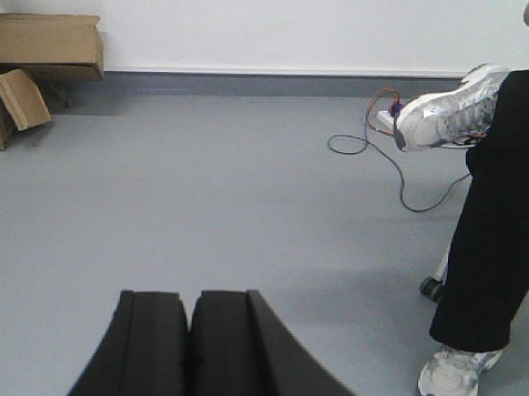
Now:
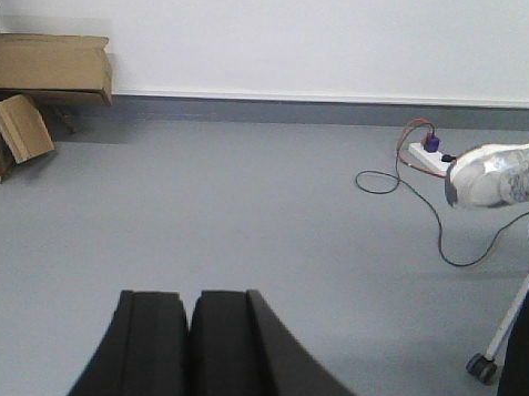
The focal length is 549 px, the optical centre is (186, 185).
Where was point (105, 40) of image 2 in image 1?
[97, 18]
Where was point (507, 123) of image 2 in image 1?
hidden
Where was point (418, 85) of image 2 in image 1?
[386, 59]
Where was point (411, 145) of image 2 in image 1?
[379, 113]
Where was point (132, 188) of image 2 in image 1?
[125, 153]
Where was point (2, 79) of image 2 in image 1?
[2, 54]
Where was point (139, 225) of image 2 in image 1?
[133, 184]
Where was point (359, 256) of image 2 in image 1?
[331, 206]
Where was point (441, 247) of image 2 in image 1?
[403, 197]
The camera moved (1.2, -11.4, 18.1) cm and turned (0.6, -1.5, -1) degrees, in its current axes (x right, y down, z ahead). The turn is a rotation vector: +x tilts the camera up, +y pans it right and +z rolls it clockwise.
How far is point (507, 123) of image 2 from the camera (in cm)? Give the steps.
Match in image 1: hidden, so can't triangulate
Depth ≈ 233.0 cm
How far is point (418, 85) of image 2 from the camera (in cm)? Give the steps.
Match in image 1: (386, 59)
Lens distortion: small
Corrected for the turn = (386, 59) rotated by (-0.6, 1.5, 1) degrees = (404, 67)
Parallax in y = 67 − 85 = -18 px
Pixels from centre = 67 − 185 = -118 px
Depth = (focal length × move down − pixels from centre × move ahead) ÷ parallax = (549 × (-11.4) − (-118) × 18.1) ÷ (-18) = (-6258.6 − (-2135.8)) ÷ (-18) = -4122.8 ÷ (-18) = 229.0 cm
